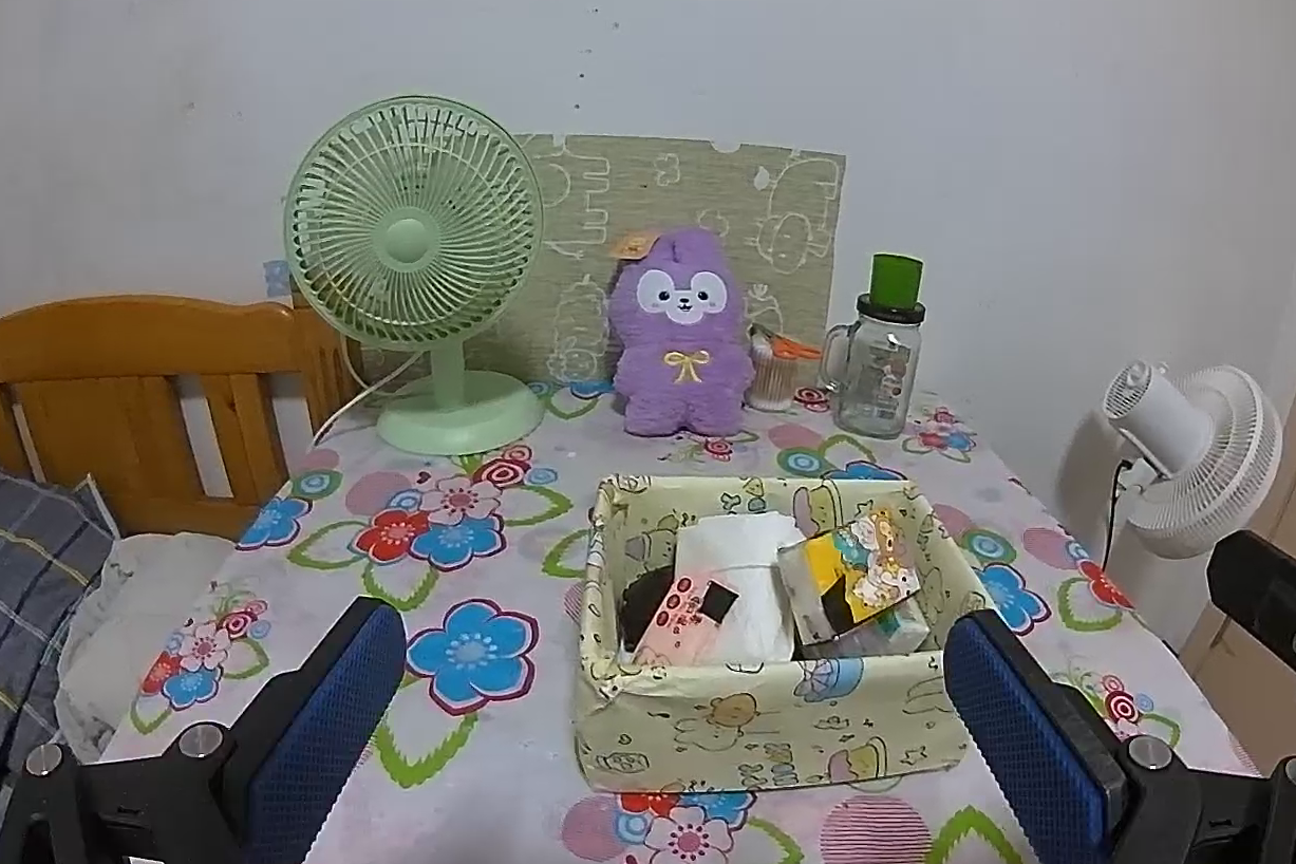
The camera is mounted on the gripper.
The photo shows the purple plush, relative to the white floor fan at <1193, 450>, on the left.
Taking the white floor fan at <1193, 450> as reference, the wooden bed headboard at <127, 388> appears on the left side in the photo.
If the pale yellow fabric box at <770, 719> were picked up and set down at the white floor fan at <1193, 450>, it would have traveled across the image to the right.
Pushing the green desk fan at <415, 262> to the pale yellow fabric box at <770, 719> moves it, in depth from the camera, closer
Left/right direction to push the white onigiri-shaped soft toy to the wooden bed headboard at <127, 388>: left.
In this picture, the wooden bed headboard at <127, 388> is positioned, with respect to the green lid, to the left.
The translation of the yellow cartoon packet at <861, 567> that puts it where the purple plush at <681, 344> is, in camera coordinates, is 83 mm to the left, 144 mm up and 326 mm forward.
